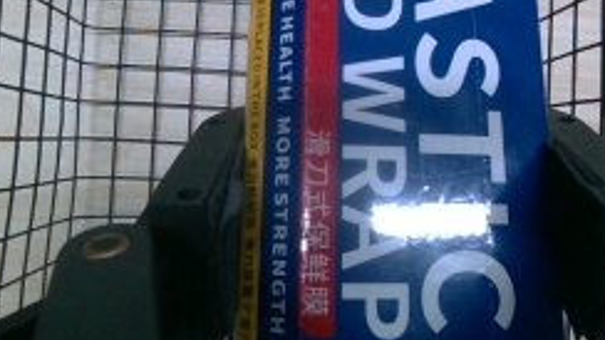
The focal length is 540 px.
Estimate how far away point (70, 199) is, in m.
0.185
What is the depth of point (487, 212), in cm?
8.5
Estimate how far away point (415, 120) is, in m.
0.088
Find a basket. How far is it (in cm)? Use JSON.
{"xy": [100, 11], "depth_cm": 19.1}
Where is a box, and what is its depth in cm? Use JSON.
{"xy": [402, 313], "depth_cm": 8.0}
